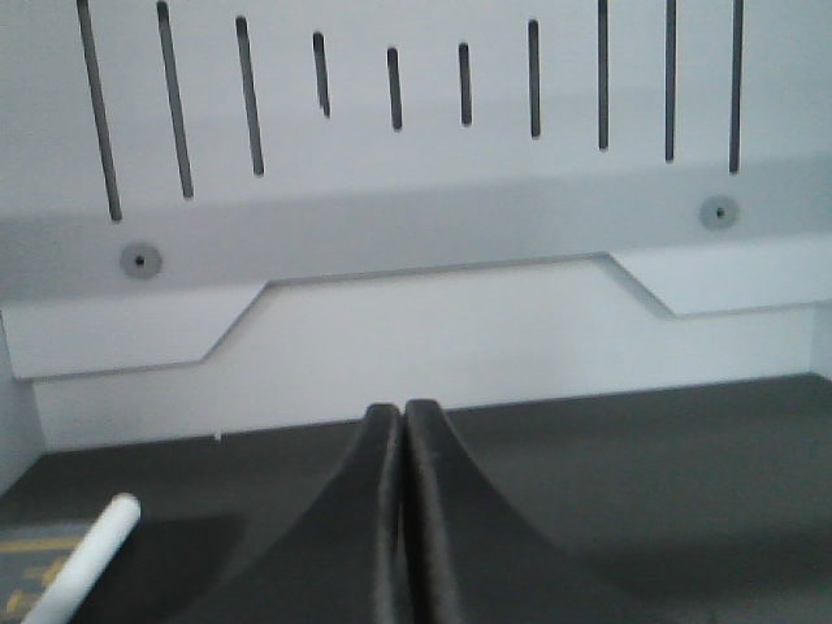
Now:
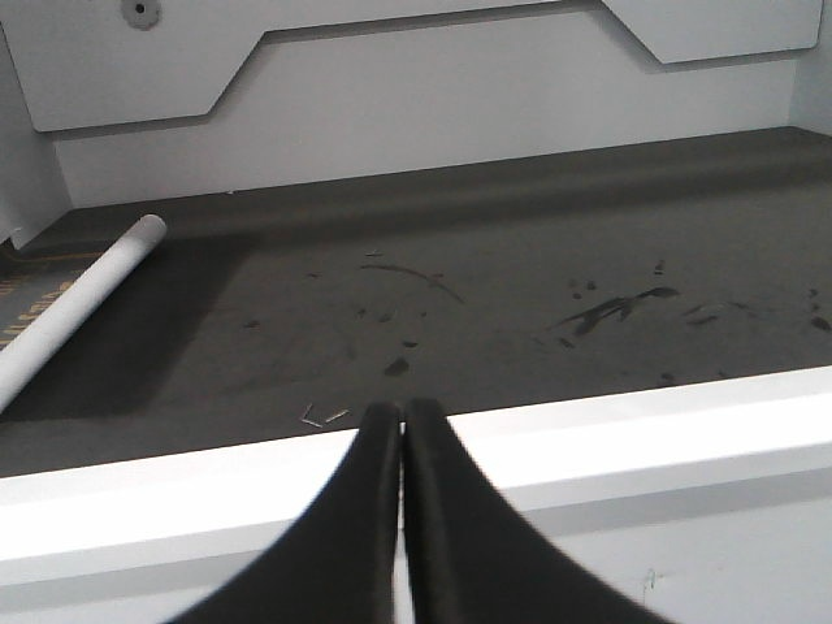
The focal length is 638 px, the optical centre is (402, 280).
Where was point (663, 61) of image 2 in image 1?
[677, 313]
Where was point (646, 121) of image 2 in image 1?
[662, 368]
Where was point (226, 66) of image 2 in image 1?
[225, 315]
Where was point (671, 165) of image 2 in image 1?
[695, 433]
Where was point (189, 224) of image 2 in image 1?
[167, 494]
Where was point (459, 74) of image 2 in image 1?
[466, 321]
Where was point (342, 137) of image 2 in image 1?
[342, 380]
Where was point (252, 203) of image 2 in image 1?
[240, 460]
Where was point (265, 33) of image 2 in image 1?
[267, 283]
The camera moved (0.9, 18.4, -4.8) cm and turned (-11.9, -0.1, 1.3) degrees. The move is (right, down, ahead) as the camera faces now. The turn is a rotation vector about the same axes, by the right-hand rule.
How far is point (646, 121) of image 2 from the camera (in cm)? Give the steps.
Match in image 1: (662, 368)
Lens distortion: small
Corrected for the turn = (662, 368) rotated by (11.9, 0.1, -1.3) degrees = (662, 229)
Shift in y = 229 − 121 = 108 px
Pixels from centre = 229 − 280 = -51 px
Depth = (focal length × move down − pixels from centre × move ahead) / shift = (638 × 18.4 − (-51) × (-4.8)) / 108 = (11739.2 − 244.8) / 108 = 11494.4 / 108 = 106.4 cm
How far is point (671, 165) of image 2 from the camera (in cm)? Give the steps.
Match in image 1: (695, 433)
Lens distortion: small
Corrected for the turn = (695, 433) rotated by (11.9, 0.1, -1.3) degrees = (690, 291)
Shift in y = 291 − 165 = 126 px
Pixels from centre = 291 − 280 = 11 px
Depth = (focal length × move down − pixels from centre × move ahead) / shift = (638 × 18.4 − 11 × (-4.8)) / 126 = (11739.2 − (-52.8)) / 126 = 11792 / 126 = 93.6 cm
